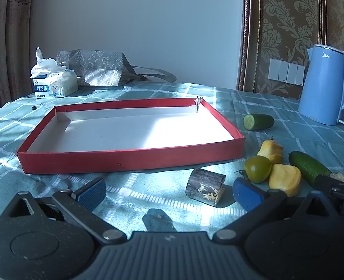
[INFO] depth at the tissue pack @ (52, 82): 502 mm
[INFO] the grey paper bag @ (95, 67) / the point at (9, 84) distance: 713 mm
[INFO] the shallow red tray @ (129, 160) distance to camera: 235 mm
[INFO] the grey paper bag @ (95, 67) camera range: 606 mm
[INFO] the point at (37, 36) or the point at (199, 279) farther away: the point at (37, 36)
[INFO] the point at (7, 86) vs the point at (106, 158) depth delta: 525 mm
